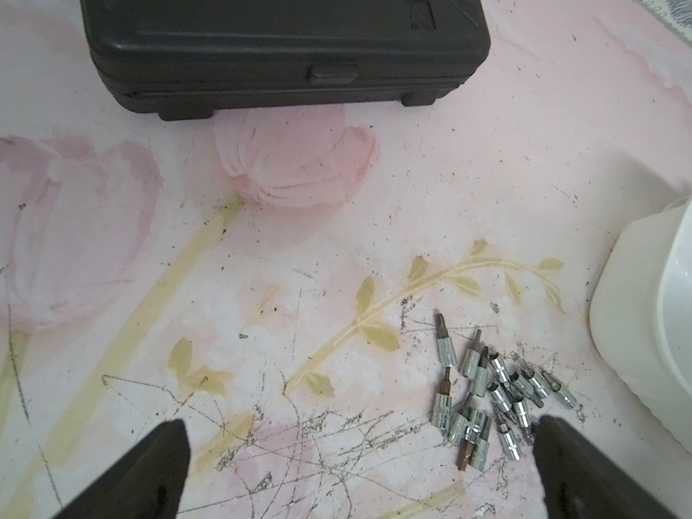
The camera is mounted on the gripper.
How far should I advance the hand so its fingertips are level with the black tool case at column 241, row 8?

14.8 cm.

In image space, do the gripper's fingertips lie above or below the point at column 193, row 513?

Above.

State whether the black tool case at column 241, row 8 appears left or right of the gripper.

Left.

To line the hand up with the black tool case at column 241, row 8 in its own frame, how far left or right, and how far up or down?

5.9 cm left, then 9.8 cm up.

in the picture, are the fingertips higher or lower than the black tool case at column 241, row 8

Lower.

